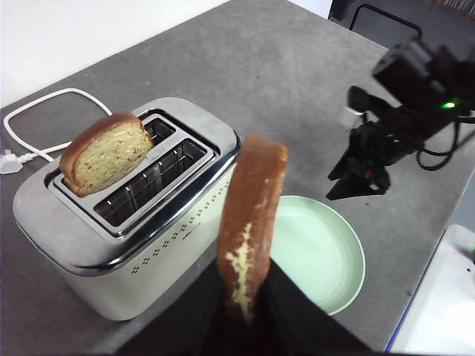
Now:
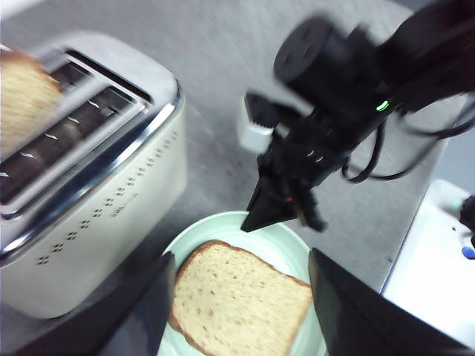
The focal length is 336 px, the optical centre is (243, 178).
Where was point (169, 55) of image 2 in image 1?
[219, 104]
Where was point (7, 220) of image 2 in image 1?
[116, 238]
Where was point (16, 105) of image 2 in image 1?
[121, 151]
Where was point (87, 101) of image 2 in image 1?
[171, 149]
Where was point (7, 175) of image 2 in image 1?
[110, 203]
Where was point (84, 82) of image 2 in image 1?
[167, 135]
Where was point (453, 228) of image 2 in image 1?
[468, 269]
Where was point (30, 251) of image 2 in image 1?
[131, 261]
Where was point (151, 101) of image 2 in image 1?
[218, 151]
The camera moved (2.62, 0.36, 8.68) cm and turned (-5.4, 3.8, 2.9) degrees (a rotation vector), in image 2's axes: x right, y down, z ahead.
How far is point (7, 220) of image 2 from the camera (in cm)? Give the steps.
Match in image 1: (116, 238)
Lens distortion: small
Corrected for the turn = (116, 238) rotated by (5.4, -3.8, -2.9) degrees = (94, 214)
Shift in x = 94 − 7 = 87 px
Pixels from centre = 94 − 243 = -149 px
Depth = (focal length × move right − pixels from centre × move ahead) ÷ shift = (336 × 2.62 − (-149) × 8.68) ÷ 87 = (880.32 − (-1293.32)) ÷ 87 = 2173.64 ÷ 87 = 25.0 cm
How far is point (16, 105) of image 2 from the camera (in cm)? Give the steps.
Match in image 1: (121, 151)
Lens distortion: small
Corrected for the turn = (121, 151) rotated by (5.4, -3.8, -2.9) degrees = (91, 125)
Shift in x = 91 − 16 = 75 px
Pixels from centre = 91 − 243 = -152 px
Depth = (focal length × move right − pixels from centre × move ahead) ÷ shift = (336 × 2.62 − (-152) × 8.68) ÷ 75 = (880.32 − (-1319.36)) ÷ 75 = 2199.68 ÷ 75 = 29.3 cm
